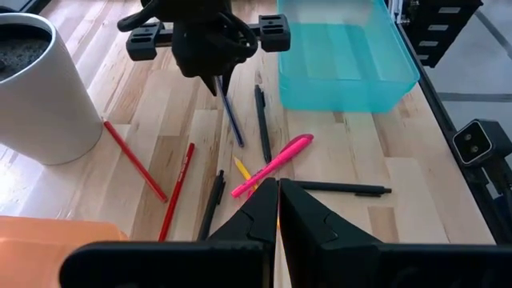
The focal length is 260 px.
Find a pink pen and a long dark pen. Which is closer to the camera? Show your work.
Pink pen: at (299, 143), depth ≈ 34.1 cm
Long dark pen: at (258, 93), depth ≈ 40.0 cm
Comparison: 34.1 < 40.0
Closer: pink pen
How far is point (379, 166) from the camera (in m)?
0.335
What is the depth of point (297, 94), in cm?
35.7
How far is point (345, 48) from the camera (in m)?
0.476
